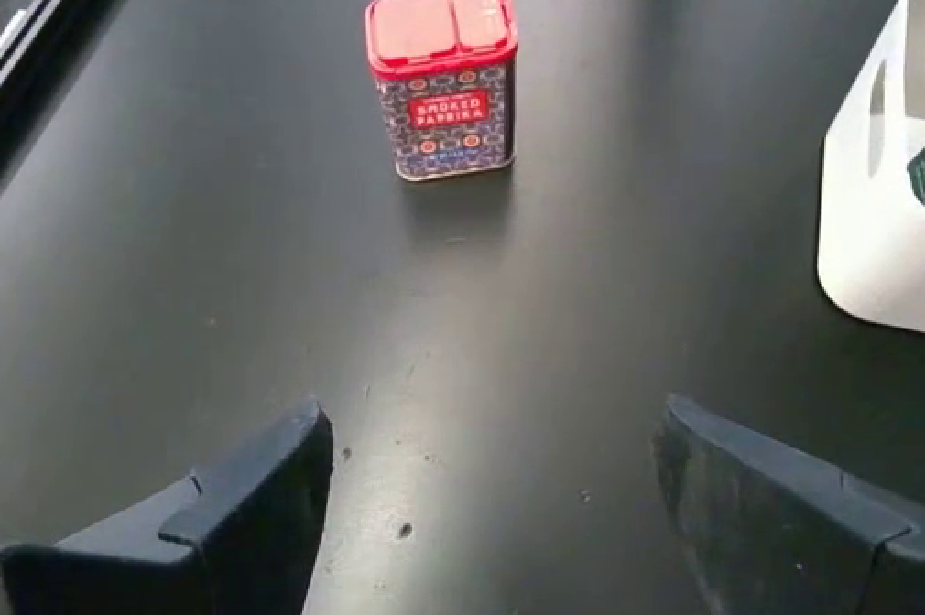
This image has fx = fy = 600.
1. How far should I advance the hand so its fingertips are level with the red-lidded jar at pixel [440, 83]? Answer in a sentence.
The approach-axis offset between the TCP and the red-lidded jar at pixel [440, 83] is 0.191 meters.
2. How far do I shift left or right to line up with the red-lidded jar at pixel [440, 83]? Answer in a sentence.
Compared with the fingertips, the red-lidded jar at pixel [440, 83] sits off to the side by 0.009 meters to the left.
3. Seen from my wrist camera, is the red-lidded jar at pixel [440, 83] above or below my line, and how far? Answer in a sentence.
Measured in the wrist cam image, the red-lidded jar at pixel [440, 83]'s vertical distance from the end effector's aim line is 0.067 meters up.
